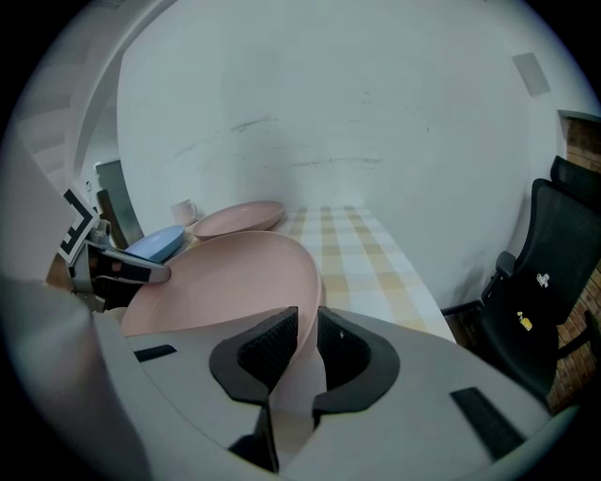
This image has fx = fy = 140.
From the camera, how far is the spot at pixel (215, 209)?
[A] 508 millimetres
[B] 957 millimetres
A
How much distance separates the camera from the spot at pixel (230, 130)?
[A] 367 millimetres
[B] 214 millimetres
A
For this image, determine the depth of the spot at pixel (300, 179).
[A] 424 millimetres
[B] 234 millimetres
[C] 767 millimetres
A
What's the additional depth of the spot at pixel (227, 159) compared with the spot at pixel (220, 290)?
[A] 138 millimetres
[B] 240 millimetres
B
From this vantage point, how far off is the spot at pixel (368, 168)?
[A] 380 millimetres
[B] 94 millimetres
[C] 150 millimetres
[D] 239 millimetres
A
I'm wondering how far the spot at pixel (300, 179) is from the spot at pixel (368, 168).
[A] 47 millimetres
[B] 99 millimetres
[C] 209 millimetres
C
